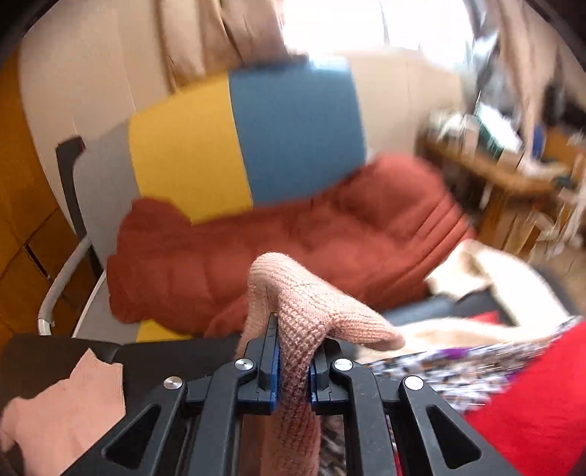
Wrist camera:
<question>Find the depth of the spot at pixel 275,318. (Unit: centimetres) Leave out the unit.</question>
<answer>10.6</answer>
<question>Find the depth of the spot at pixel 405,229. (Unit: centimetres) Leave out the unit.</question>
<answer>38.4</answer>
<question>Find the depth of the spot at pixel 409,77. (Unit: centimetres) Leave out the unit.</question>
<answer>72.9</answer>
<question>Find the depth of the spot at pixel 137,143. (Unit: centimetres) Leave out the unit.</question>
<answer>59.4</answer>
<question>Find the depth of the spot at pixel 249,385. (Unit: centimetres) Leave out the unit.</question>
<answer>6.6</answer>
